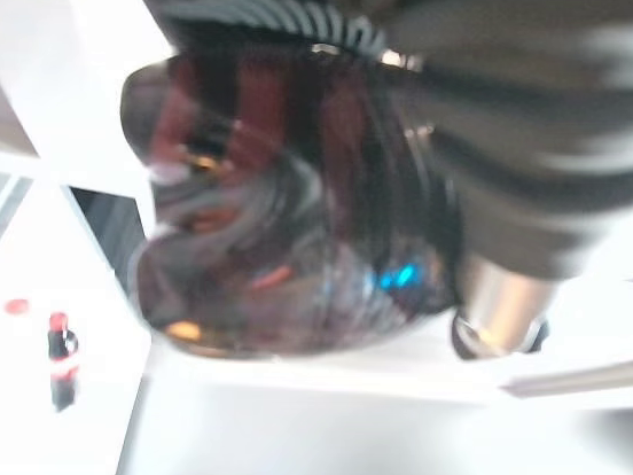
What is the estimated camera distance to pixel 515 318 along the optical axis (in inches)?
3.77

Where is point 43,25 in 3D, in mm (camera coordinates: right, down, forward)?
(-103, -80, 147)

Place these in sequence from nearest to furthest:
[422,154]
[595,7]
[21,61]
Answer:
1. [595,7]
2. [422,154]
3. [21,61]

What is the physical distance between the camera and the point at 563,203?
0.202 feet

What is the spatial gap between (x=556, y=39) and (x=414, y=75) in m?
0.03

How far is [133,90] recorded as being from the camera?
0.12m

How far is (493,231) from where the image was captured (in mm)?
77

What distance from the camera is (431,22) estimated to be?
0.182 ft

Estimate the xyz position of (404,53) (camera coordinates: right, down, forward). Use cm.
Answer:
(1.5, -3.2, 6.4)

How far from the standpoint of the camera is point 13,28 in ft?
0.48

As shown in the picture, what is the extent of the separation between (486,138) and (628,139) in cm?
2.0

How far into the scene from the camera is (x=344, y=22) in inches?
3.41

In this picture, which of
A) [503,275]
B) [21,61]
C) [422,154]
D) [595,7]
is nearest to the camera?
[595,7]

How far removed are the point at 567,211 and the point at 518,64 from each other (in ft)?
0.09

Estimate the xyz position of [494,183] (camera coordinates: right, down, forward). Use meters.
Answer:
(0.034, -0.010, 0.068)

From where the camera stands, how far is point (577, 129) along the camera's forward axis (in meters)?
0.05

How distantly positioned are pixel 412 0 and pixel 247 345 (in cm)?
10.3

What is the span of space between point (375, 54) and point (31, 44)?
14.3 cm

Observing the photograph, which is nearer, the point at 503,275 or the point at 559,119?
the point at 559,119

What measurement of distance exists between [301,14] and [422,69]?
5.1 centimetres

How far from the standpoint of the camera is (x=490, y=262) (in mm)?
85

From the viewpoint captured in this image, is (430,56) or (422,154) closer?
(430,56)

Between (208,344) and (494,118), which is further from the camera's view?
(208,344)
